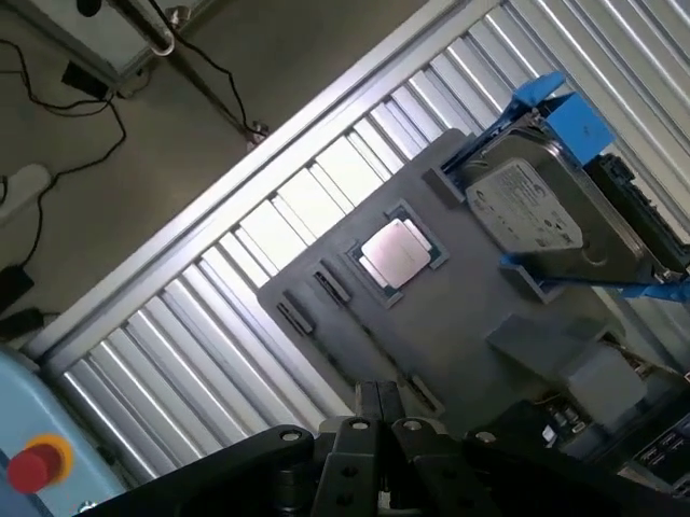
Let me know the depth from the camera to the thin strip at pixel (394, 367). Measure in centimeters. 33.1 cm
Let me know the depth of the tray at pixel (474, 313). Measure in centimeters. 33.0 cm
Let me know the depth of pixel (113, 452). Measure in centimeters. 34.3 cm
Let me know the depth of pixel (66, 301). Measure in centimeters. 121.5 cm
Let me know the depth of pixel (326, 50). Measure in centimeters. 115.5 cm
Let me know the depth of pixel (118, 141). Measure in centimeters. 121.2 cm
